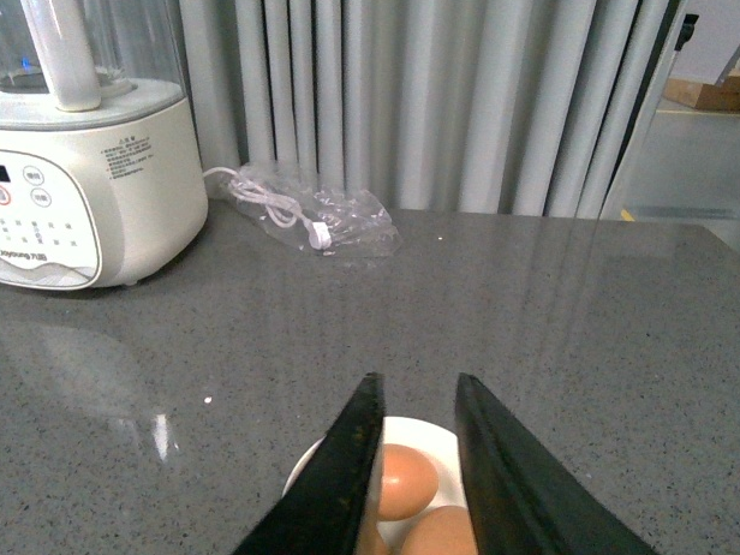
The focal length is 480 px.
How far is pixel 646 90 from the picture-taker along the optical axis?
23.30 inches

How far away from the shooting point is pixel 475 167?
0.664m

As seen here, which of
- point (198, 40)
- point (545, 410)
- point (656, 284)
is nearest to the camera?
point (545, 410)

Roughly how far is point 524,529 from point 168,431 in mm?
323

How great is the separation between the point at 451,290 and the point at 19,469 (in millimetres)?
385

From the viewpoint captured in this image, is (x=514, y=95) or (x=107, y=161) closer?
(x=107, y=161)

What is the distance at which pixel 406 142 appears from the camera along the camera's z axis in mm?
655

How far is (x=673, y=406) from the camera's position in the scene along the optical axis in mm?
369

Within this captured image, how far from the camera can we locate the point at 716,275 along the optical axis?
0.544m

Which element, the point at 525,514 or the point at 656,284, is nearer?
the point at 525,514

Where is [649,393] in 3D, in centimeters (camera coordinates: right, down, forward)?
(22.5, 9.4, 38.1)

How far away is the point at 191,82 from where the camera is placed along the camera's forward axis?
0.589 m

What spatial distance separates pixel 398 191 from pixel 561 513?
653mm

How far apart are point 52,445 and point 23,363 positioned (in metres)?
0.104

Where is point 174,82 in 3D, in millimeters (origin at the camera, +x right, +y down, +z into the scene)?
(-223, -223, 545)

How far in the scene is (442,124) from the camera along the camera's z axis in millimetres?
649

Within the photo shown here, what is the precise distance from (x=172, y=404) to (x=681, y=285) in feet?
1.734

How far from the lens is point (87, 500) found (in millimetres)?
289

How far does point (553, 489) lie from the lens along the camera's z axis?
0.219 ft

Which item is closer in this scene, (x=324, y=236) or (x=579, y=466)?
(x=579, y=466)

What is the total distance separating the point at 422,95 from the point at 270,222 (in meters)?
0.252

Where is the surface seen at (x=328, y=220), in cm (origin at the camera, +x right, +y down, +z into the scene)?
(-4.8, -6.6, 55.4)

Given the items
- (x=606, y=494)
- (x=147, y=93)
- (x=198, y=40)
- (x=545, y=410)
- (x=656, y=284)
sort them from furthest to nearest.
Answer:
(x=198, y=40) > (x=656, y=284) > (x=147, y=93) > (x=545, y=410) > (x=606, y=494)
